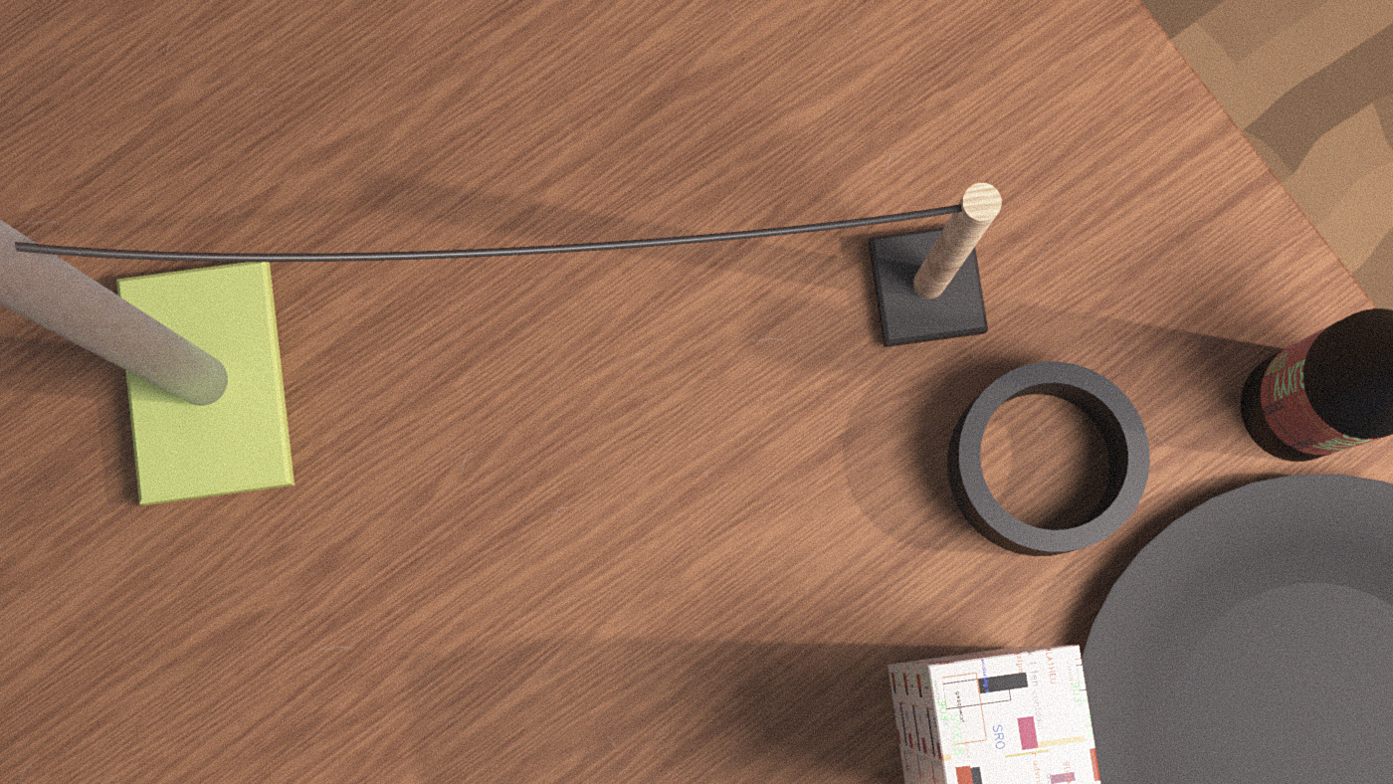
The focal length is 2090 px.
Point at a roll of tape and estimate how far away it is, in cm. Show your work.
Pixel: (1108, 421)
Opposite edges: (978, 531), (1120, 390)
Size in the image = √((1120 - 978)² + (531 - 390)²) = 200 px
Physical size ≈ 10.3 cm
Distance = focal length × physical size / size in the image = 2090 × 10.3 / 200 = 107.6 cm
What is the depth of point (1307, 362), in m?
1.002
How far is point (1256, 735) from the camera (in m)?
1.092
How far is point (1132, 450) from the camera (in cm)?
106.9
